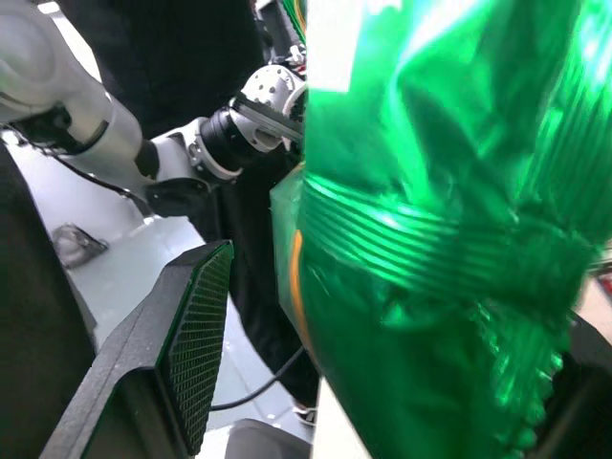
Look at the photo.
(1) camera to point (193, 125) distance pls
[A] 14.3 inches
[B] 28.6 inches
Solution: A
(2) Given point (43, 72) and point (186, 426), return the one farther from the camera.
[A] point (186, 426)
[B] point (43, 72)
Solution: B
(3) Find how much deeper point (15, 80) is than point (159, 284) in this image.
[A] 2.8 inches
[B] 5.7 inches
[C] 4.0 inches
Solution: B
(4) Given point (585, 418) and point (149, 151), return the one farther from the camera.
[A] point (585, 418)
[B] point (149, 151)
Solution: B
